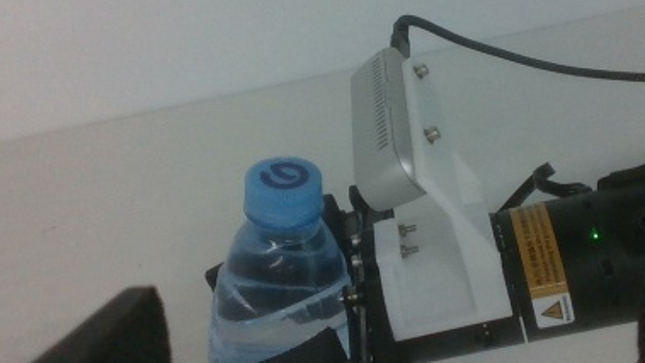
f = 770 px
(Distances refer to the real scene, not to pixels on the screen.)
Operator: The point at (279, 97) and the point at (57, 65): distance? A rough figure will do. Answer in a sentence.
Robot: A string stretched from the point at (279, 97) to the point at (57, 65) would measure 19 cm.
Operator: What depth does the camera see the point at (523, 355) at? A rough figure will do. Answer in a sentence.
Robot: Seen from the camera, the point at (523, 355) lies at a depth of 46 cm.
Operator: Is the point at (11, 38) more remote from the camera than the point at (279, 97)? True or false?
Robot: false
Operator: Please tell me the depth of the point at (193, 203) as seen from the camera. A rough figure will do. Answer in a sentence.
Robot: The distance from the camera to the point at (193, 203) is 59 cm.
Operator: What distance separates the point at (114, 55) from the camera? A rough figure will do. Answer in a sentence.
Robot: In this image, the depth of the point at (114, 55) is roughly 62 cm.
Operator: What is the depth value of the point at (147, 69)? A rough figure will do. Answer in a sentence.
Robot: From where the picture was taken, the point at (147, 69) is about 64 cm away.
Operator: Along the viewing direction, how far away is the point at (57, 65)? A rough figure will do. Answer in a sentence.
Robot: The photo places the point at (57, 65) at a depth of 61 cm.
